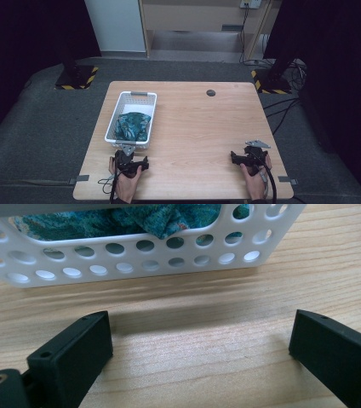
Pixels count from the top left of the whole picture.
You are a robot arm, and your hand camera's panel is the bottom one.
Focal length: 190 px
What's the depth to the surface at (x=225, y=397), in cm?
It's 8.7 cm away.
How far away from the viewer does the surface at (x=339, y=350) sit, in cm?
Approximately 6.3 cm.
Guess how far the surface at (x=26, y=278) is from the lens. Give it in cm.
9.9 cm from the camera.
